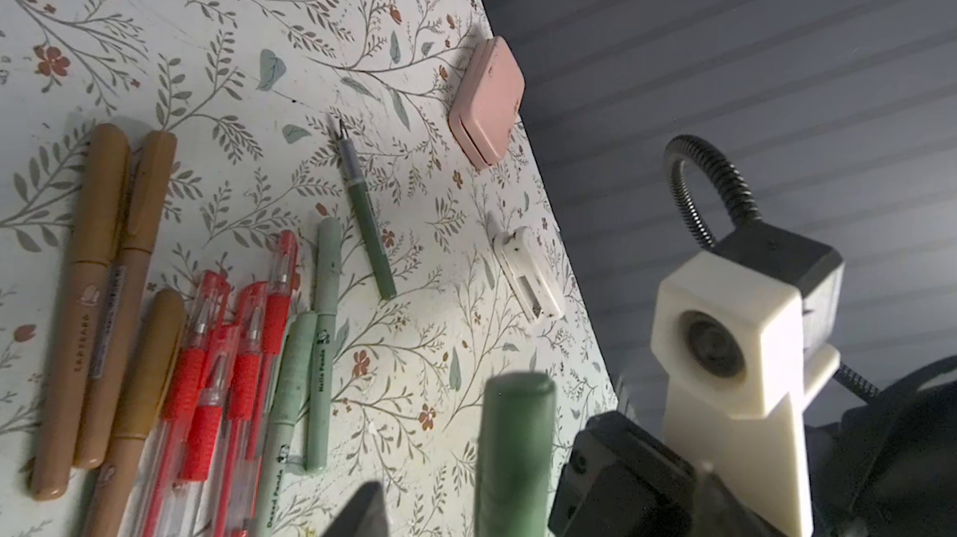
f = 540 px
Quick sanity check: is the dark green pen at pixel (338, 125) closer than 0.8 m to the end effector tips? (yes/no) Yes
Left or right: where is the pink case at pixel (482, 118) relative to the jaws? left
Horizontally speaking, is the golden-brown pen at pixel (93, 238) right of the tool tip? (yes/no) No
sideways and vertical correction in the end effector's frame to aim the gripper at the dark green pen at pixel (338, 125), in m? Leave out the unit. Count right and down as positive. (-0.140, 0.039)
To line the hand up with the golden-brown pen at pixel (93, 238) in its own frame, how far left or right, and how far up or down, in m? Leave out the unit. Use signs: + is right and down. (-0.178, 0.022)
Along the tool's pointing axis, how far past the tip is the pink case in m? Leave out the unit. 0.434
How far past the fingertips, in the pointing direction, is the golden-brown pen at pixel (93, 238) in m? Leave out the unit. 0.123
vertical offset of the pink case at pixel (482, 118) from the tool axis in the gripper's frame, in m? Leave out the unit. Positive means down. 0.081
